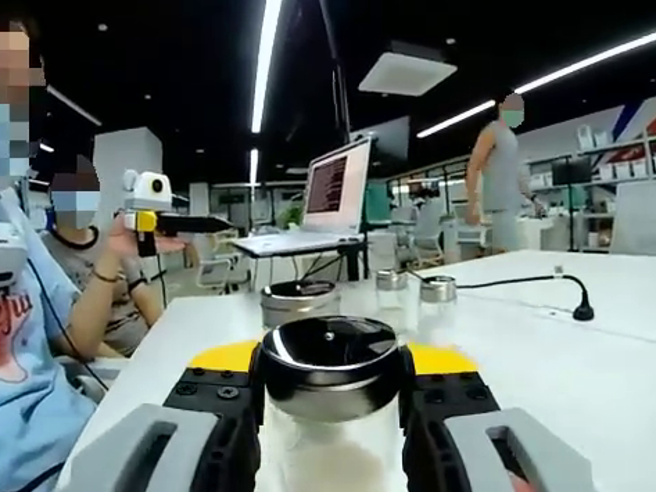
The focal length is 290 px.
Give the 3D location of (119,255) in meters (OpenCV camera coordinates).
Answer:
(-0.359, 0.027, 0.414)

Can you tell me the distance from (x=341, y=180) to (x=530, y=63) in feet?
11.87

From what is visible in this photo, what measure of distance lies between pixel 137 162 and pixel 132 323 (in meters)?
4.26

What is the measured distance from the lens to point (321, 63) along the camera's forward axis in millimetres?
585

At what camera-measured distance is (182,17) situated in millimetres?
1778

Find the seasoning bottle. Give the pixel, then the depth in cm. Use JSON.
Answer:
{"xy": [332, 437], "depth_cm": 9.6}

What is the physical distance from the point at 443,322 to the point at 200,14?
2.89 m

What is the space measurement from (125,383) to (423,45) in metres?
3.39

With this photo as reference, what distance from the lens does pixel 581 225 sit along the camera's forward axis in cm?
325.1

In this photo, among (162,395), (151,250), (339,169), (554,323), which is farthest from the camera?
(339,169)

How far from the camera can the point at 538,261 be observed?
0.74 m

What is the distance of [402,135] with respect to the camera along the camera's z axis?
6.318 ft

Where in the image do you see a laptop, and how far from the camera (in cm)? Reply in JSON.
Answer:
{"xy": [334, 196], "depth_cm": 79.8}

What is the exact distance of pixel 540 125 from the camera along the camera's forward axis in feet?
12.70

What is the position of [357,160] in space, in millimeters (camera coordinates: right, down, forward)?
(74, -219, 722)

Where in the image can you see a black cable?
[583, 312]

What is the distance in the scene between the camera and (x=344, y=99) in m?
0.82

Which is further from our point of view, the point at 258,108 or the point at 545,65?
the point at 258,108

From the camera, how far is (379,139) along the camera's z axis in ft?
6.49

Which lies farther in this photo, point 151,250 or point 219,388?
point 151,250
